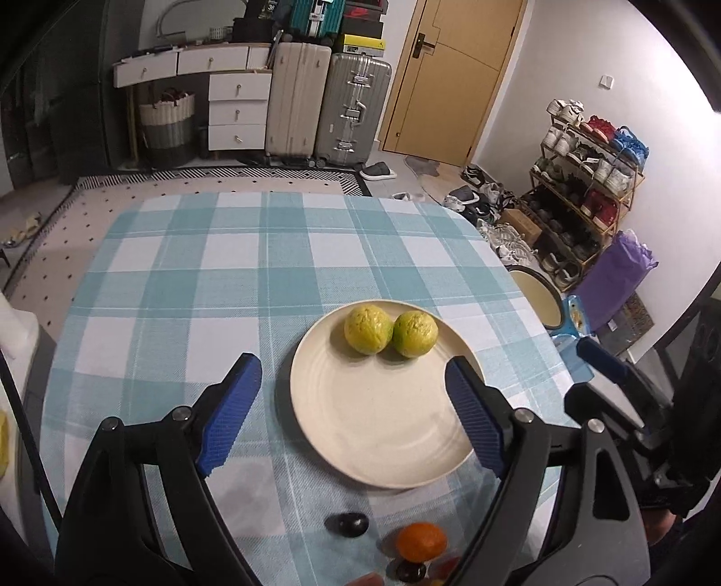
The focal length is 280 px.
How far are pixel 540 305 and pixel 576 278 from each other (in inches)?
33.64

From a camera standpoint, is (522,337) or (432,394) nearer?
(432,394)

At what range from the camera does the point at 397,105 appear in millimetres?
1821

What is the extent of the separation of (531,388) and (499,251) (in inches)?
43.58

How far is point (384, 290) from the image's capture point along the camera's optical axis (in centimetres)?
35.6

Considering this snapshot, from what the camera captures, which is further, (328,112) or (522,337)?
(328,112)

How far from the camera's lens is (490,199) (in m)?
1.759

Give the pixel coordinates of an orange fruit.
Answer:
(422, 541)

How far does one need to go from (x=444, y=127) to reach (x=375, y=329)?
235.7cm

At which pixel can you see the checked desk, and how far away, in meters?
(225, 293), 0.298 meters

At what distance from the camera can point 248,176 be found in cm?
138.1

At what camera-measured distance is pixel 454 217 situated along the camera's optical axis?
551mm

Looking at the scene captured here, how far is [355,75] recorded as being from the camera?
1.196 meters

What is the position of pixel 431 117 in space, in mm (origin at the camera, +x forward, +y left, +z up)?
(1939, -645, 1355)

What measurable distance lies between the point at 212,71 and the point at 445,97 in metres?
1.739

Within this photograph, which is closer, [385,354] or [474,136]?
[385,354]

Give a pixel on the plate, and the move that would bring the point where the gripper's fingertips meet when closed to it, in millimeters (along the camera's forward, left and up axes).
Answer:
(383, 433), offset (95, -28, -103)

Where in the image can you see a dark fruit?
[347, 525]

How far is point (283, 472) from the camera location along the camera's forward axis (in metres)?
0.185

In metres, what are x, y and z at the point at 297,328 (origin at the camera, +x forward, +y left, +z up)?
(0.289, 0.060, -0.050)

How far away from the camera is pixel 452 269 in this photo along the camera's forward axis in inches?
16.60
